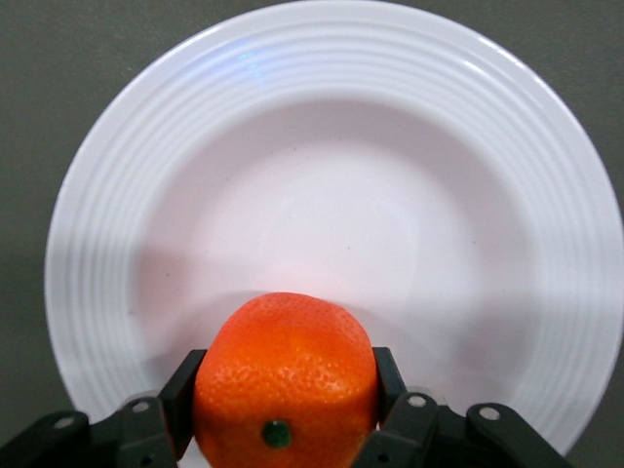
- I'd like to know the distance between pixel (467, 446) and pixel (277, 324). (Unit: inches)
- They're about 2.5 in apart.
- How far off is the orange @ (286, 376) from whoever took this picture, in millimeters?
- About 110 mm from the camera.
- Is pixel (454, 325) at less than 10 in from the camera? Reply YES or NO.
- YES
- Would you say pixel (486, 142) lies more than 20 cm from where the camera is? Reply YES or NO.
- NO
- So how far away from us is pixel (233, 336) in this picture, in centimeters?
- Somewhere near 12.2 cm.
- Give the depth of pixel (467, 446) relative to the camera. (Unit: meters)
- It's 0.101 m away.
